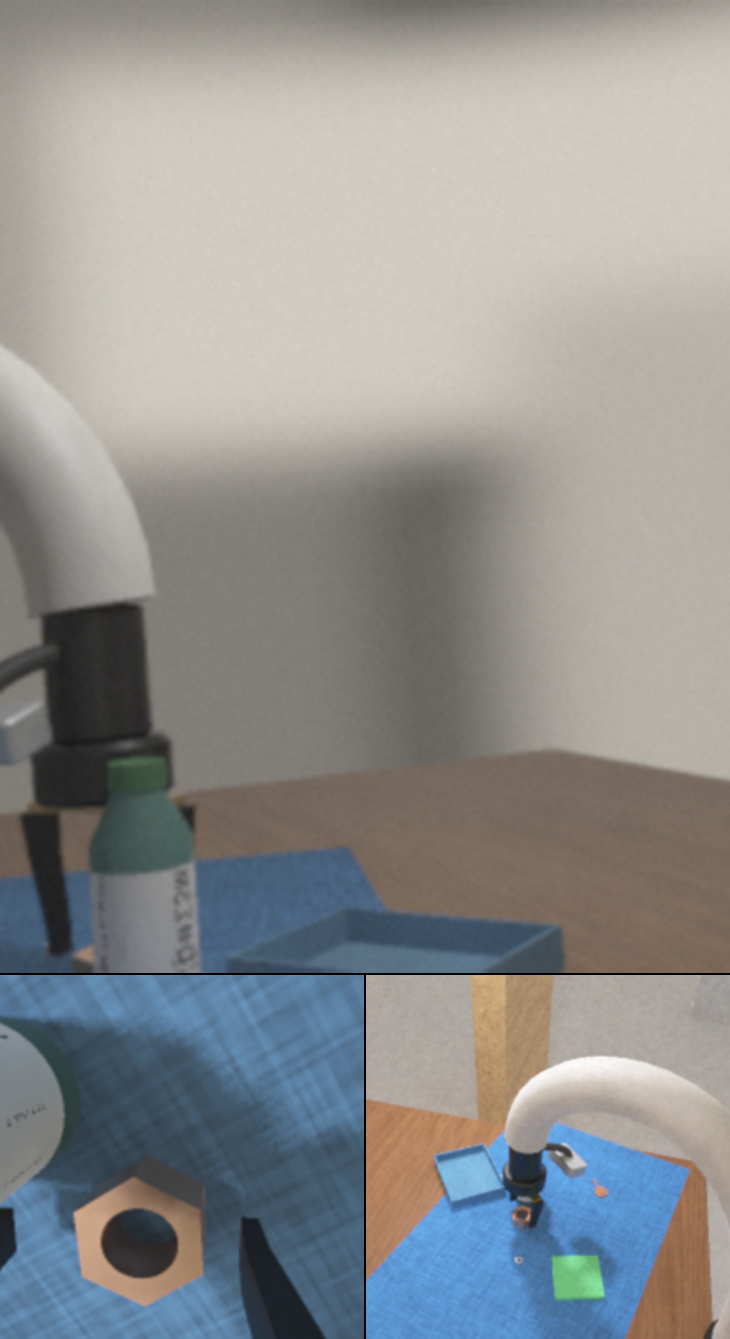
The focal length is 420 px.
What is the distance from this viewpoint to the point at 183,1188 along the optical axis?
0.136 metres

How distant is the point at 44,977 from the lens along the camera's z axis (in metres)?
0.130

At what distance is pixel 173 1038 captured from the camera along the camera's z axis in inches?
5.17

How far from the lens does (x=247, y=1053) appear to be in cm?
13.0

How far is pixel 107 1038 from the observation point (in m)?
0.134

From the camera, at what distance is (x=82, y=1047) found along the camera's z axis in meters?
0.136

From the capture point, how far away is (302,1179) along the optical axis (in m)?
0.142
